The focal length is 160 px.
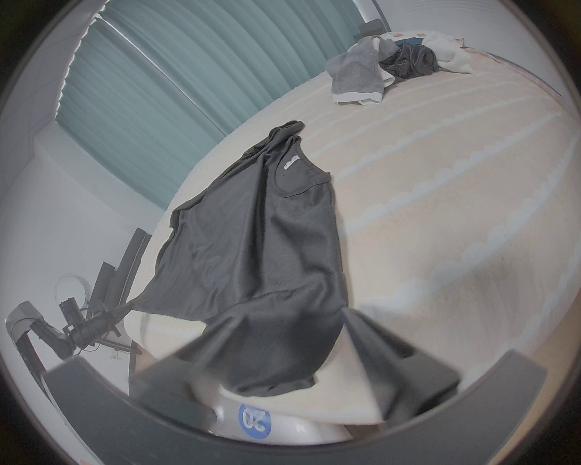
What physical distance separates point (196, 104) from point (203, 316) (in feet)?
5.870

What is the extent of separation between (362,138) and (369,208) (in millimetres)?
131

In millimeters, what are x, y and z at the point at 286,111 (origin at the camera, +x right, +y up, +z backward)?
(-12, 465, -507)

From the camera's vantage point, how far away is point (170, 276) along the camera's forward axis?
1.033 feet

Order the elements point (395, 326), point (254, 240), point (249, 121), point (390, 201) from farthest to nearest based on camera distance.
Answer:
point (249, 121), point (254, 240), point (390, 201), point (395, 326)

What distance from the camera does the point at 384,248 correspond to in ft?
0.375

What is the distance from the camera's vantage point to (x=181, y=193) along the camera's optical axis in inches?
34.73

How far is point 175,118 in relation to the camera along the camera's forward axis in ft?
3.754

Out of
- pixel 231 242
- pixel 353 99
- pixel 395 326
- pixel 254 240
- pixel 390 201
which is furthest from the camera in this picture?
pixel 353 99

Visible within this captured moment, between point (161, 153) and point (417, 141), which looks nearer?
point (417, 141)

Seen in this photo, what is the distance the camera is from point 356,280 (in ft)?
0.376

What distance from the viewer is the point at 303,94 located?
556mm

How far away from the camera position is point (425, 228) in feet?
0.331

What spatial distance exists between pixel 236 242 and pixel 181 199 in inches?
28.22

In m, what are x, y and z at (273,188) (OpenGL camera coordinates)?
(-0.026, 0.071, -0.245)

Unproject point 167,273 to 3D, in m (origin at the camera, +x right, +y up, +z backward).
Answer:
(-0.315, -0.105, -0.333)

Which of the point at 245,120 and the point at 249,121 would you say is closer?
the point at 249,121

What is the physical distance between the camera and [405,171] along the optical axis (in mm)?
133

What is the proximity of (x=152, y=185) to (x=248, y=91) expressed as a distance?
1.828 m

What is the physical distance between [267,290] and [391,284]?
112 mm

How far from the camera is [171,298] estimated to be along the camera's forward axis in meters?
0.264

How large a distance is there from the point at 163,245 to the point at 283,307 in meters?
0.524

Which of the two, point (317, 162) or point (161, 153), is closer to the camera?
point (317, 162)
